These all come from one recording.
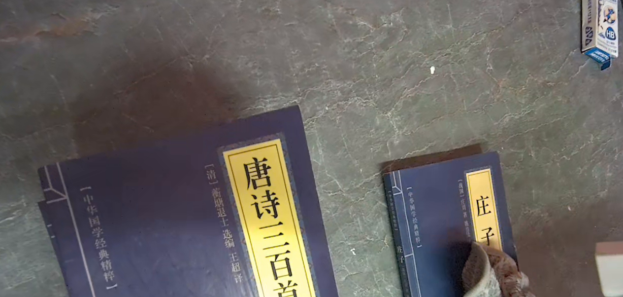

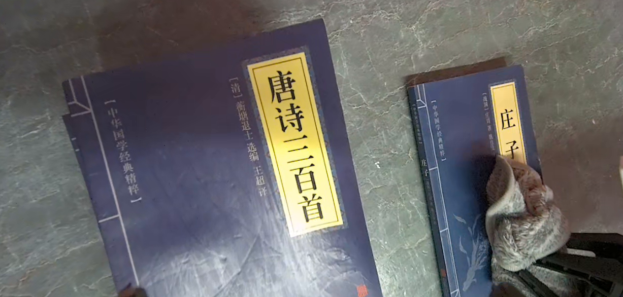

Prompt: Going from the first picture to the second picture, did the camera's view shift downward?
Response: yes

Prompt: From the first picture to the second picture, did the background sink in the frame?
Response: no

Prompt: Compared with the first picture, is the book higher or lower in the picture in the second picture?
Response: higher

